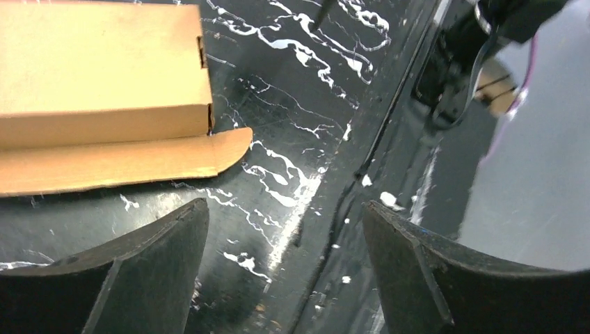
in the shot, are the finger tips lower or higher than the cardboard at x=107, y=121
Lower.
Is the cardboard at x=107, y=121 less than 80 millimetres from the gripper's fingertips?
No.
